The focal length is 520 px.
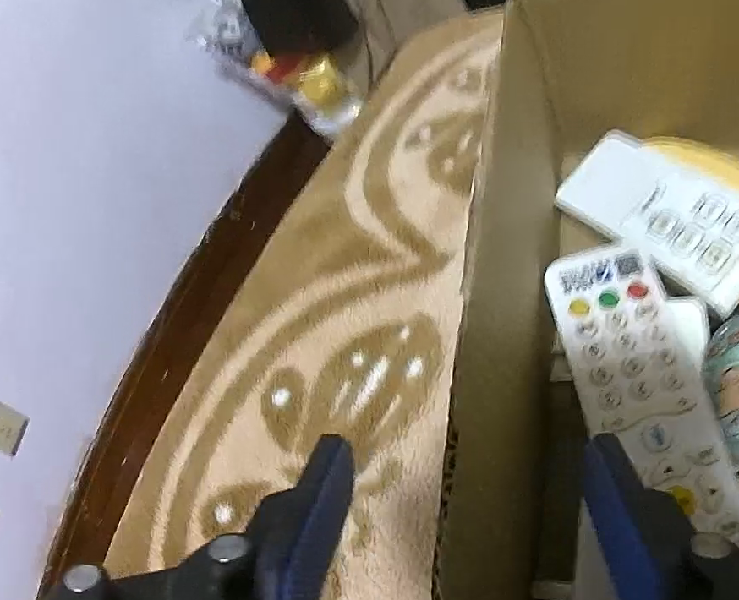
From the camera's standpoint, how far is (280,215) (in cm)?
124.0

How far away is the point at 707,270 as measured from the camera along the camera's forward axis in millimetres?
171

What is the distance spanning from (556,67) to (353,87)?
916mm

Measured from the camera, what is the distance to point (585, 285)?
7.33 inches

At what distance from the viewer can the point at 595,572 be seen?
0.140m

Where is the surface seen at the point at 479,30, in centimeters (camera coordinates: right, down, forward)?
(9.8, -26.6, 45.6)

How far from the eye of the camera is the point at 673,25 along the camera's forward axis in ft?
0.587

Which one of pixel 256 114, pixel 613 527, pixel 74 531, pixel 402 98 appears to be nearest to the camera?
pixel 613 527

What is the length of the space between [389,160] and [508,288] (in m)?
0.249

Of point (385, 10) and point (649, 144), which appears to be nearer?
point (649, 144)

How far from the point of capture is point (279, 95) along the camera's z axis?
108.9 cm

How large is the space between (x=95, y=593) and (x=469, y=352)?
0.327ft

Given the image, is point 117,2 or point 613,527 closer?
point 613,527

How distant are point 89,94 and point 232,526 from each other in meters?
0.897

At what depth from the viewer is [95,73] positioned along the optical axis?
32.94 inches

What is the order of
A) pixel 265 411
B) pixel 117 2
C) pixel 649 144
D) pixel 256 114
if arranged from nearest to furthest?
pixel 649 144, pixel 265 411, pixel 117 2, pixel 256 114

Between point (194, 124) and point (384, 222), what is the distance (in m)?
0.865

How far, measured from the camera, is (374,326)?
299 mm

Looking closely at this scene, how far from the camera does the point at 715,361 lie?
0.156 m

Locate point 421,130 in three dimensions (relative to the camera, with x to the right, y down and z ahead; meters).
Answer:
(0.037, -0.132, 0.390)

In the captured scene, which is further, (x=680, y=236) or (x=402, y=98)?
(x=402, y=98)

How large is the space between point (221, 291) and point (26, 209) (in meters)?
0.489

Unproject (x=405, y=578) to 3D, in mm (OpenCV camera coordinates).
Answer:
(12, 122, 207)
